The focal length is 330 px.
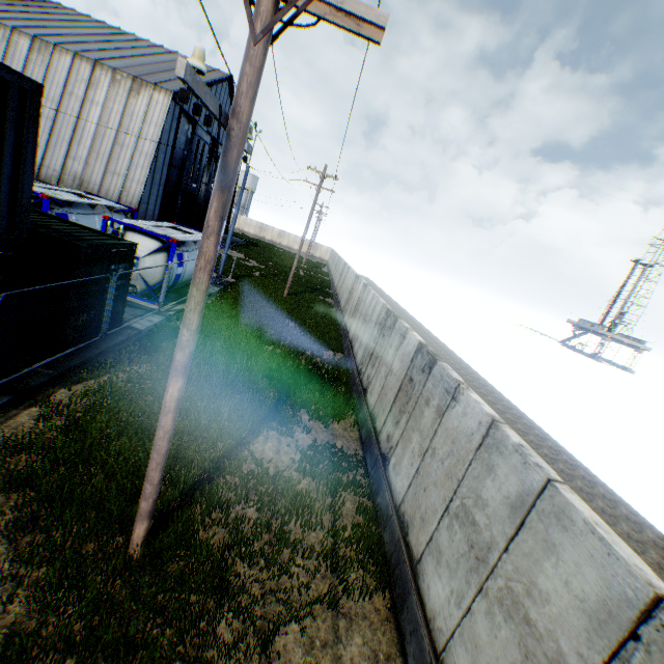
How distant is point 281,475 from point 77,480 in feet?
12.7

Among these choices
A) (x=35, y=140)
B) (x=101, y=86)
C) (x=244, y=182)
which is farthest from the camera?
(x=101, y=86)

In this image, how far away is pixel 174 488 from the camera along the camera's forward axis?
634cm

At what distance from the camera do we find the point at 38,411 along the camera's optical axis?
23.1ft

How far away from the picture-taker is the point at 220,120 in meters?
3.18

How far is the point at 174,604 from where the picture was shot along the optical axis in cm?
441

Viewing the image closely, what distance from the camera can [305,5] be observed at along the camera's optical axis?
10.8 feet

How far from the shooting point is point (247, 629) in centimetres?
468

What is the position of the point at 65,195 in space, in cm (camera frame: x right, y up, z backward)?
(-1249, 640, -1558)

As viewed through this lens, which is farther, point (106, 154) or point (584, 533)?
point (106, 154)

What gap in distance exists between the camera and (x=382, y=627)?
5.33 metres

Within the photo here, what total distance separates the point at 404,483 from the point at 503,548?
293cm

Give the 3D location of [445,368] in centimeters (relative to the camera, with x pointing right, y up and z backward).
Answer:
(225, -73, -657)

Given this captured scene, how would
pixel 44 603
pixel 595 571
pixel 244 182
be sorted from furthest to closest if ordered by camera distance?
pixel 244 182
pixel 44 603
pixel 595 571

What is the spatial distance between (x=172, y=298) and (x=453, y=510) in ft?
50.8

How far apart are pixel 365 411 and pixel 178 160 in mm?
31986

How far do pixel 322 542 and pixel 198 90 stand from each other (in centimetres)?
713

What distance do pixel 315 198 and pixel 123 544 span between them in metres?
22.3

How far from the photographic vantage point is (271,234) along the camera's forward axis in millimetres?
71438

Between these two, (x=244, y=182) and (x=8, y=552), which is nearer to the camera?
(x=8, y=552)

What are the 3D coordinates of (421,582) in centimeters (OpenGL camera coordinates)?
(139, -388, -514)

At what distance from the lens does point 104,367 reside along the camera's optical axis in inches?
356

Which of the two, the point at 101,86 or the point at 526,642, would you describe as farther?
the point at 101,86
